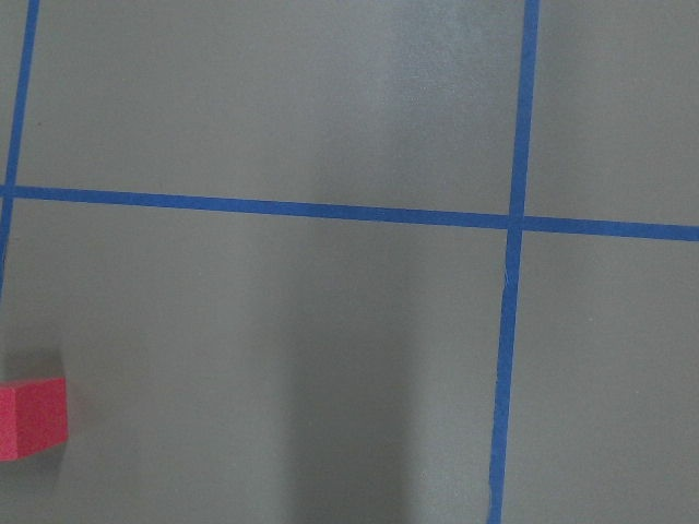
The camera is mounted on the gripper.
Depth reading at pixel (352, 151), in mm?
375 mm.
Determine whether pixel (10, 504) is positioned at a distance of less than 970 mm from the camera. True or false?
True.
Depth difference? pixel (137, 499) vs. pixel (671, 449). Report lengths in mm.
52 mm.
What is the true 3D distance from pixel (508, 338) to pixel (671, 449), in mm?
127 mm.
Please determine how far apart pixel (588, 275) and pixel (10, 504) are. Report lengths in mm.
477 mm.
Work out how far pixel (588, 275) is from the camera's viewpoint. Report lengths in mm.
347 mm.
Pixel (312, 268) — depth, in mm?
376 mm.
